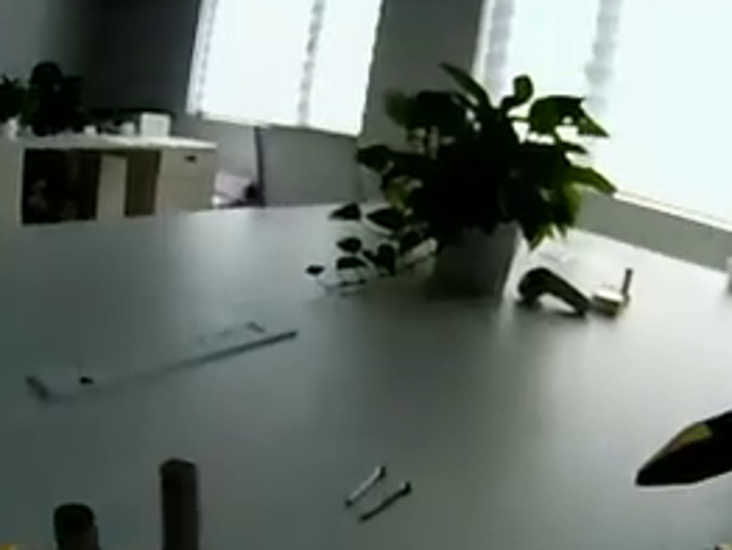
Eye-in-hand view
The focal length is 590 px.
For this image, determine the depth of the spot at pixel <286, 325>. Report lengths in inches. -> Maybe 26 inches.
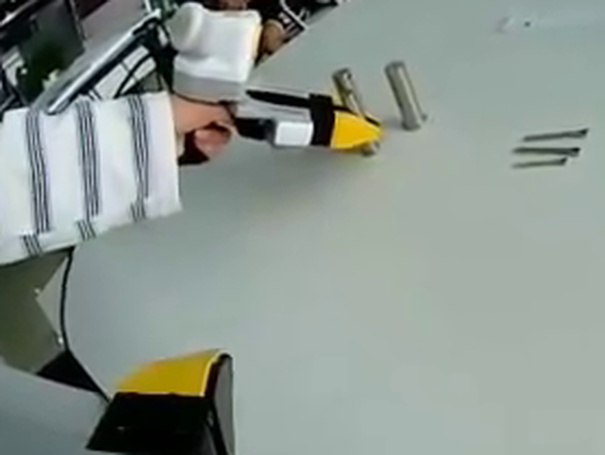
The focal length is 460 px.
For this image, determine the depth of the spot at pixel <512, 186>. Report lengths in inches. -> Maybe 12 inches.
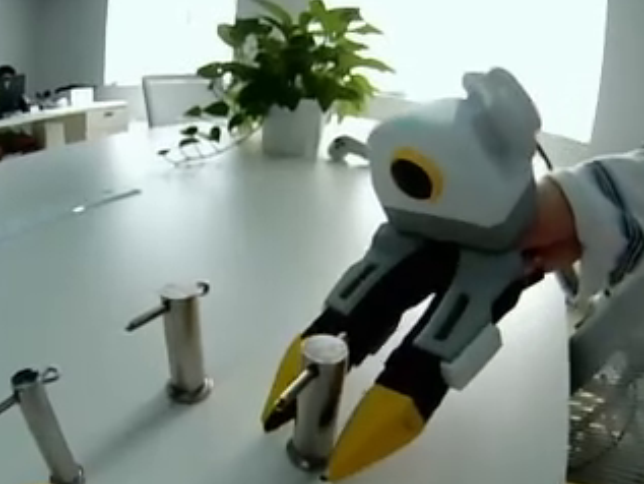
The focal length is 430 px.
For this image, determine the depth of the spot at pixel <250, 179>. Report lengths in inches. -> Maybe 27 inches.
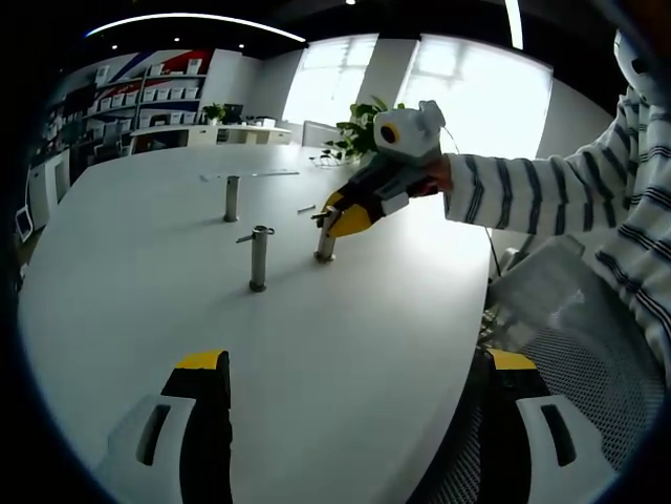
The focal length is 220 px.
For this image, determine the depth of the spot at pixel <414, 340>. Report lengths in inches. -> Maybe 8 inches.
